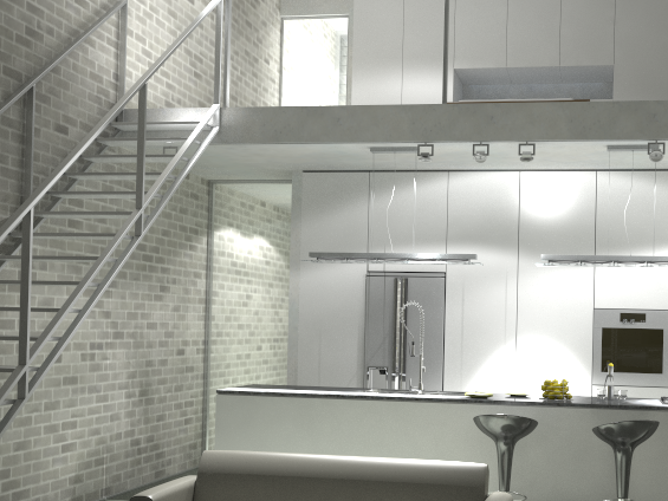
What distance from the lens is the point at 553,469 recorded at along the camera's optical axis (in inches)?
299

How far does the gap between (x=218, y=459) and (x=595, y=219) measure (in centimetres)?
460

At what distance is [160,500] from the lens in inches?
235

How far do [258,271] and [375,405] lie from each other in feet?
11.0

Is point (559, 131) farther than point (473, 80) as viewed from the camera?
No

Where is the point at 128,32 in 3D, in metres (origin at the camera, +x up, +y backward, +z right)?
(1.88, -9.31, -1.77)

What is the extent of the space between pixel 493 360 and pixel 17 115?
15.3 feet

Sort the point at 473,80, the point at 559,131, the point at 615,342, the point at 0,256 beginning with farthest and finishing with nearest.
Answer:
the point at 473,80 > the point at 615,342 > the point at 559,131 > the point at 0,256

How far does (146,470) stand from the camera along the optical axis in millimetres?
9641

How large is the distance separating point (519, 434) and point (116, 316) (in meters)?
3.75

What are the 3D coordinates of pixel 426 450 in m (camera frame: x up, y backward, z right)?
(-1.51, -7.83, 0.70)

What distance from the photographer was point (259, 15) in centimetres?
1274

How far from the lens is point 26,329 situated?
19.5 ft

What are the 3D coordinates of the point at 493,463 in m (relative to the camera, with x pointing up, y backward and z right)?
(-1.59, -7.70, 1.19)

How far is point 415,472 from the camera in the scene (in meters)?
6.17

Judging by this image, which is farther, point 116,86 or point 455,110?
point 116,86

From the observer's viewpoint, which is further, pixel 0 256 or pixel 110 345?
pixel 110 345

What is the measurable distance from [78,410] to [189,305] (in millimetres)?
2407

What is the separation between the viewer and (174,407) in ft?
33.7

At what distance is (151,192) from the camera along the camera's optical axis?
7603mm

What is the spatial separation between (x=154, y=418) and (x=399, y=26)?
214 inches

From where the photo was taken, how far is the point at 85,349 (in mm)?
8547

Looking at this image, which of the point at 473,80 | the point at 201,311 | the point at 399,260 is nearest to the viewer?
the point at 399,260
